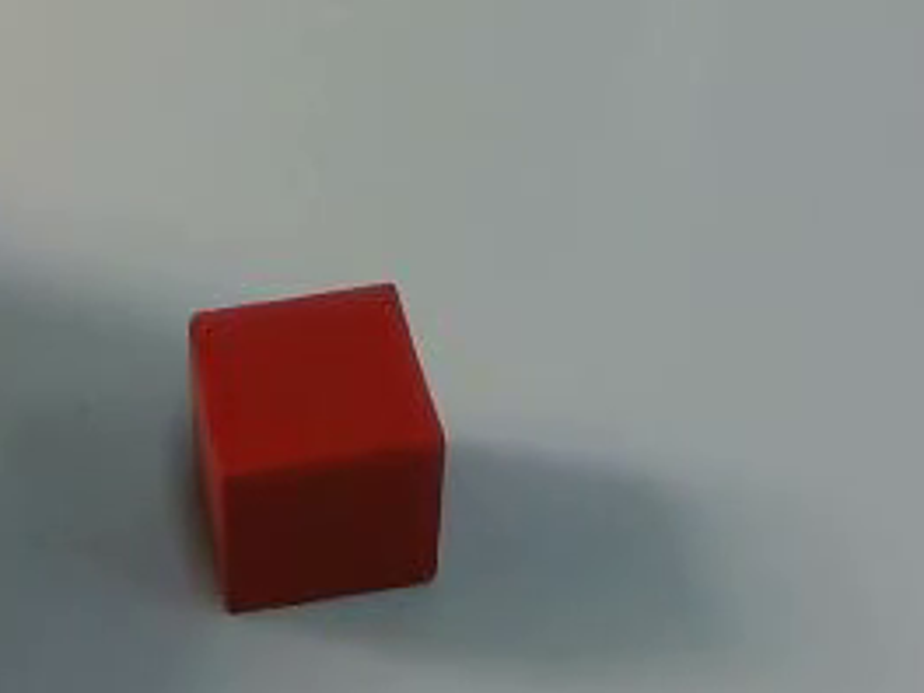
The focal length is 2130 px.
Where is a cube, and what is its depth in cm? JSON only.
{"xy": [316, 442], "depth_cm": 46.0}
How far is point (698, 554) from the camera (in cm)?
50.0
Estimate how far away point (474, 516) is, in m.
0.511
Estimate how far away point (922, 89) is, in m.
0.610
